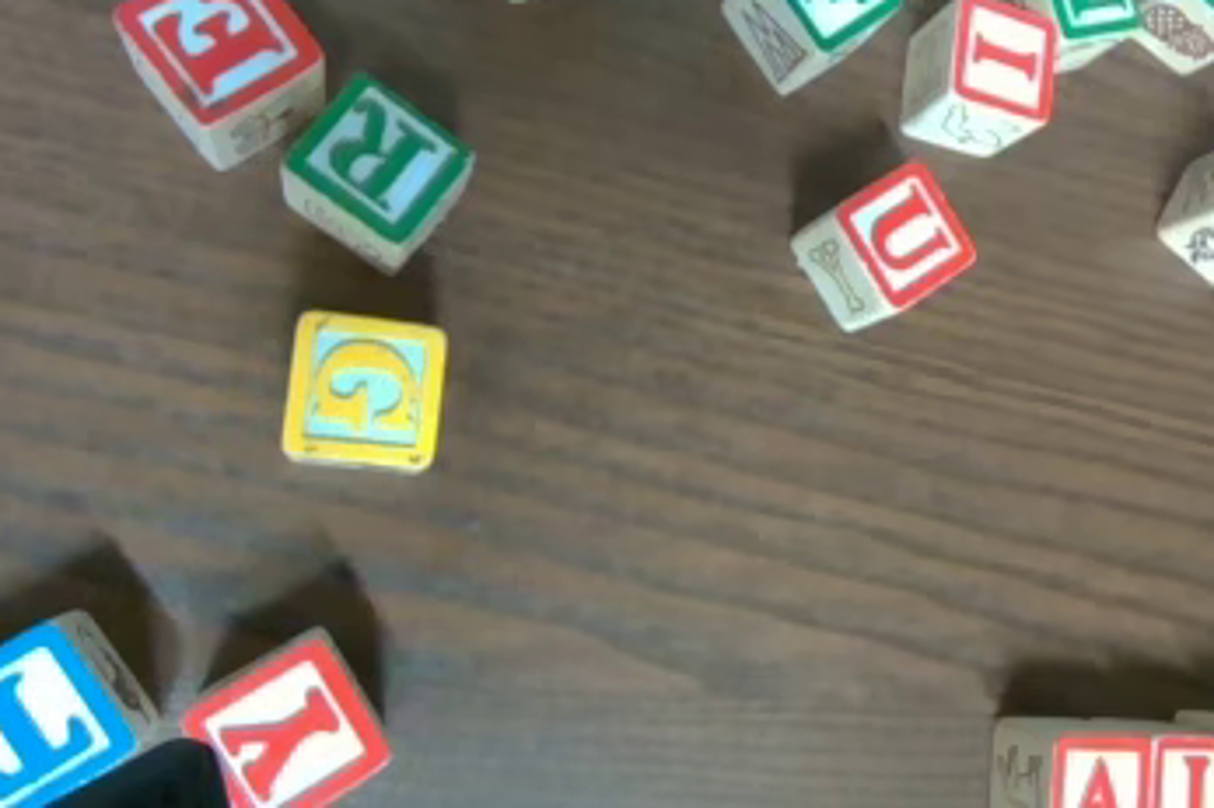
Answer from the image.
If the image is split into two equal columns numbered 0 and 1 from the left, which holds the yellow block @ (365, 386), column 1 or column 0?
column 0
For someone opposite the camera, to bring the blue block @ (15, 729) closer to the yellow block @ (365, 386), should I say move it to your left or right?
left
If y increases upward from the bottom of the image, is the y of the blue block @ (15, 729) minus the y of the yellow block @ (365, 386) negative or positive?
negative
